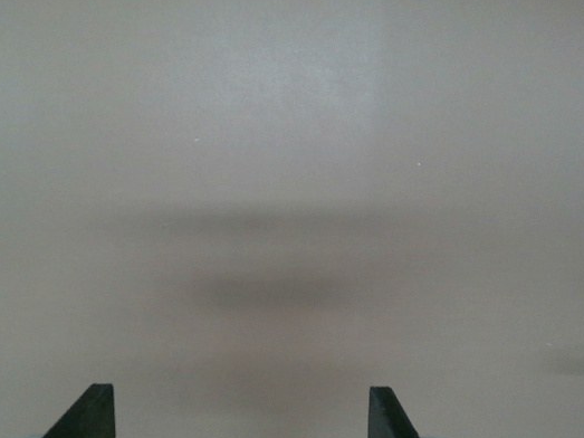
<question>In the actual world, the spot at <98, 134> is how far from the spot at <508, 315>?</question>
<answer>A string stretched from the spot at <98, 134> to the spot at <508, 315> would measure 57.9 centimeters.</answer>
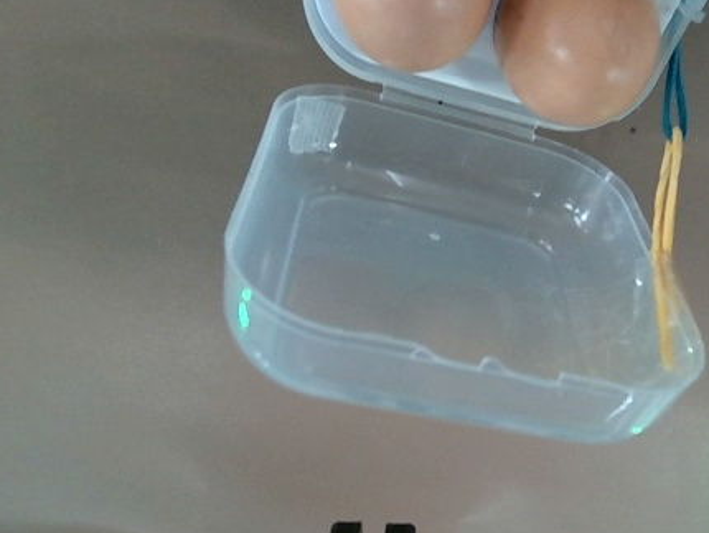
<question>In the actual world, the spot at <577, 183> is how far from the spot at <61, 253>?</question>
<answer>A string stretched from the spot at <577, 183> to the spot at <61, 253> would measure 21.8 centimeters.</answer>
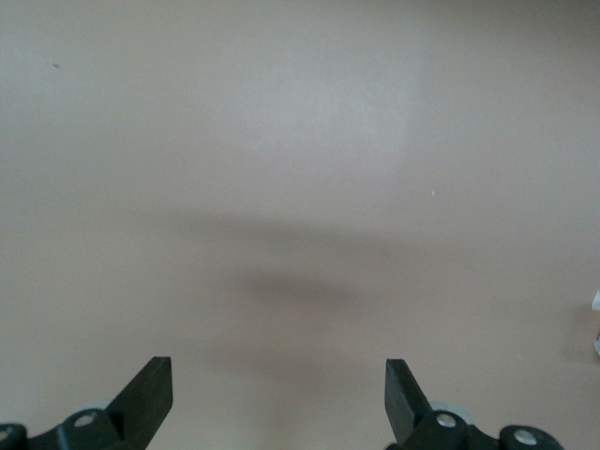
<question>In the actual world, the spot at <522, 324> is how far from the spot at <505, 262>?</question>
<answer>A string stretched from the spot at <522, 324> to the spot at <505, 262> would measure 10.9 centimeters.</answer>
